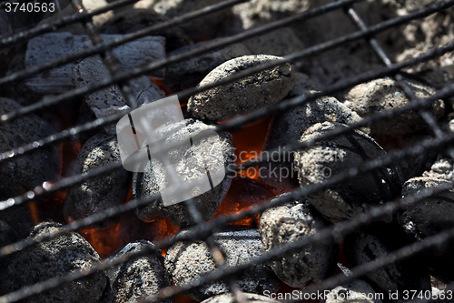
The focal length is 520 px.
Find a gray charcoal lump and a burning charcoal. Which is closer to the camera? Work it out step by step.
Gray charcoal lump: pixel (203, 263), depth ≈ 25.8 cm
Burning charcoal: pixel (74, 44), depth ≈ 33.4 cm
Depths: 25.8 < 33.4
Closer to the camera: gray charcoal lump
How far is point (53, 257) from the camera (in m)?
0.264
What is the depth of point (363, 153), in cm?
25.9
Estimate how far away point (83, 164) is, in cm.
29.4
